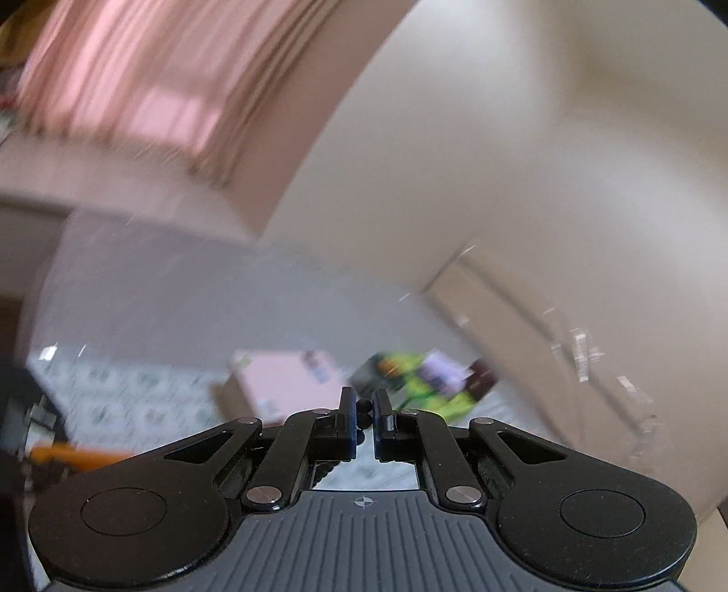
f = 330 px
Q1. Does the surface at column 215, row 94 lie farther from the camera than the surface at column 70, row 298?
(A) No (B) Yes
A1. B

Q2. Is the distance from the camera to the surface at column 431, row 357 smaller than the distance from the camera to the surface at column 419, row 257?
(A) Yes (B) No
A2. A

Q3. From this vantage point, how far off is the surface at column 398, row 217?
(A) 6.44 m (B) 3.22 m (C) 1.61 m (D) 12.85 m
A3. C

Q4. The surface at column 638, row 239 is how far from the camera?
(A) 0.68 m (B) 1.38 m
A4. B

